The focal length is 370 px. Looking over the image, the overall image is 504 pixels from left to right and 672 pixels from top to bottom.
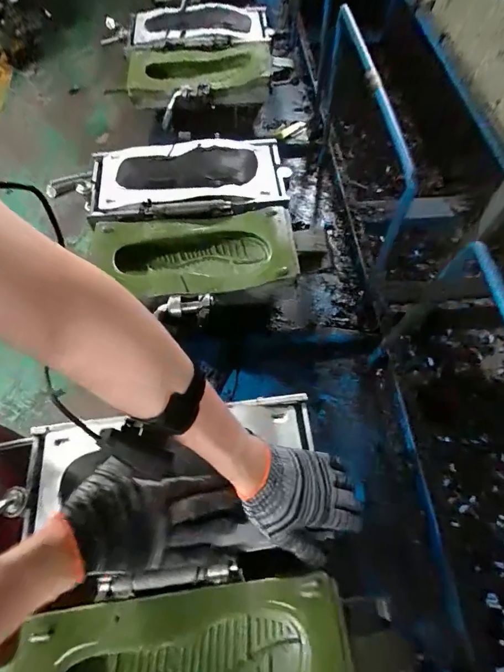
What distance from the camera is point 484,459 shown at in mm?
1258

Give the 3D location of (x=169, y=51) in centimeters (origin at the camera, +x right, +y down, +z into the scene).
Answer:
(-21.9, -75.3, 99.2)

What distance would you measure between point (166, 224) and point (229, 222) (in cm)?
12.3

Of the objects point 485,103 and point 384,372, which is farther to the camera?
point 485,103

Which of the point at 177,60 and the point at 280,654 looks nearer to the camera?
the point at 280,654

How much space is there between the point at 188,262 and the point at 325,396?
37.0cm

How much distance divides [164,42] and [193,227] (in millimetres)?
619

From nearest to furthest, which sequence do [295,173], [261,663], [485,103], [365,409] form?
[261,663] → [365,409] → [295,173] → [485,103]

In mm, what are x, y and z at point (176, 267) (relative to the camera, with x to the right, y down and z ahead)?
(-140, -127, 696)

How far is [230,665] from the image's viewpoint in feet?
1.424

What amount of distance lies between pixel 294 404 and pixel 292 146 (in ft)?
2.515

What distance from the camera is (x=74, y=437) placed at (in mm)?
522

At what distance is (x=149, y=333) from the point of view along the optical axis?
0.316 m

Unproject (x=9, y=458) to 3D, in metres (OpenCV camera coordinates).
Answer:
(-0.416, 0.210, 0.641)

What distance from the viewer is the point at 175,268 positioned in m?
0.694

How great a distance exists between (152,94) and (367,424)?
0.924 m

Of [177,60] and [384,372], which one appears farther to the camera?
[177,60]

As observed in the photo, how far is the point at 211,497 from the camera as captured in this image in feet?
1.485

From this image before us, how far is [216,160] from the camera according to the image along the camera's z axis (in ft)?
2.559

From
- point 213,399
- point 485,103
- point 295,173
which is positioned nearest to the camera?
point 213,399

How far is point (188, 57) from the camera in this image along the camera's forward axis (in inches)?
41.02

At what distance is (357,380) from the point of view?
2.438 ft

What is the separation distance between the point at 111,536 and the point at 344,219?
829 millimetres
